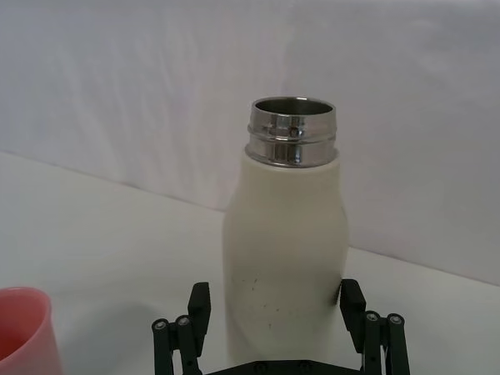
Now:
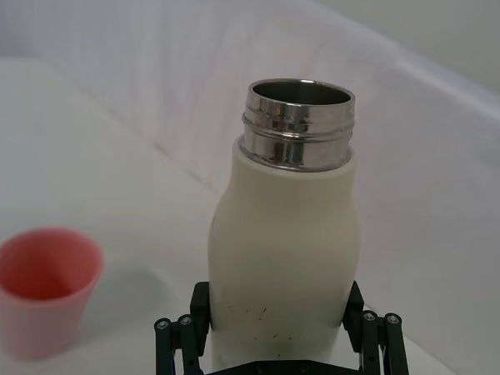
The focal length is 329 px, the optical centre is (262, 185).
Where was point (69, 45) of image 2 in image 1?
[15, 122]
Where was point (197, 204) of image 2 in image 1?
[180, 222]
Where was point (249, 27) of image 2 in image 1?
[154, 26]
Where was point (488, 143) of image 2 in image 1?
[429, 30]
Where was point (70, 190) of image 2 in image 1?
[42, 253]
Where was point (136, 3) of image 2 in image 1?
[51, 55]
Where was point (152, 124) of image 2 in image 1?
[114, 164]
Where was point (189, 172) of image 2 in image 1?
[166, 196]
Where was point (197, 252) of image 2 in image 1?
[187, 267]
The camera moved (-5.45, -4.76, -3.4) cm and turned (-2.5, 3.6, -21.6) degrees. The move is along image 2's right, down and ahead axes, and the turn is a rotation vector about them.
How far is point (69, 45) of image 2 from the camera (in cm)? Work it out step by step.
In image 1: (15, 122)
Lens distortion: small
With the camera's turn undone = (15, 122) rotated by (2.5, -3.6, 21.6) degrees = (24, 7)
Disparity in x = 24 - 69 = -45 px
Pixels from centre = 24 - 262 = -238 px
Depth = (focal length * move right - pixels from centre * move ahead) / disparity = (329 * (-5.45) - (-238) * (-3.4)) / (-45) = (-1793.05 - 809.2) / (-45) = -2602.25 / (-45) = 57.8 cm
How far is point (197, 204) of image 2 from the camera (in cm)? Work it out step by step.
In image 1: (180, 222)
Lens distortion: small
With the camera's turn undone = (180, 222) rotated by (2.5, -3.6, 21.6) degrees = (153, 171)
Disparity in x = 153 - 197 = -44 px
Pixels from centre = 153 - 262 = -109 px
Depth = (focal length * move right - pixels from centre * move ahead) / disparity = (329 * (-5.45) - (-109) * (-3.4)) / (-44) = (-1793.05 - 370.6) / (-44) = -2163.65 / (-44) = 49.2 cm
